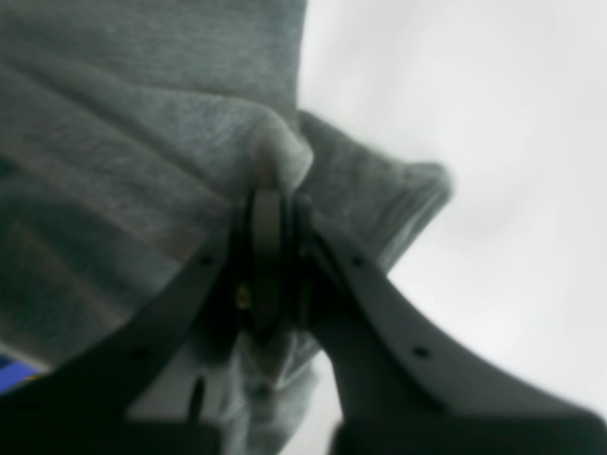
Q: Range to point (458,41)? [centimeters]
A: 20.9 centimeters.
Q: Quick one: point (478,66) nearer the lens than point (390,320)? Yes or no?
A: No.
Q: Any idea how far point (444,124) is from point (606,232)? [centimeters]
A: 12.5 centimeters.
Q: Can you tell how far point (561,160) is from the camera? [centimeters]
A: 22.0 centimeters.
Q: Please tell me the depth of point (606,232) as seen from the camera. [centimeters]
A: 22.7 centimeters.
